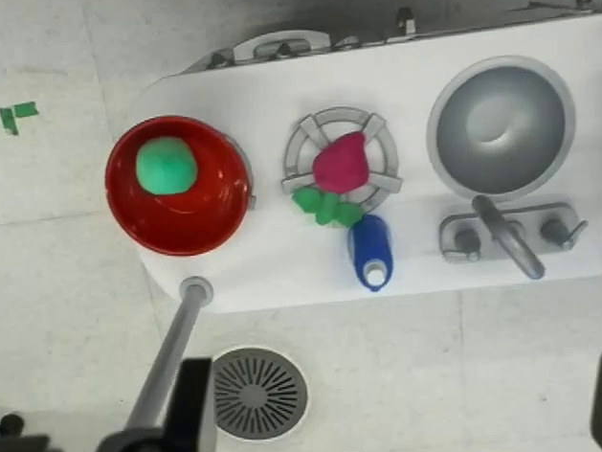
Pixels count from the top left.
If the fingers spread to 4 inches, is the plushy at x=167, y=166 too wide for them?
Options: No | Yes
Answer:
No
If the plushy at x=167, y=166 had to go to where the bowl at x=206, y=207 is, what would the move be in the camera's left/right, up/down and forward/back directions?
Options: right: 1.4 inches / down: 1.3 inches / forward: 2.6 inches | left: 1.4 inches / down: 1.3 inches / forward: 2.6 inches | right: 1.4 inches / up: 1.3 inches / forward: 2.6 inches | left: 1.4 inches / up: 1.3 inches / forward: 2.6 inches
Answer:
right: 1.4 inches / down: 1.3 inches / forward: 2.6 inches
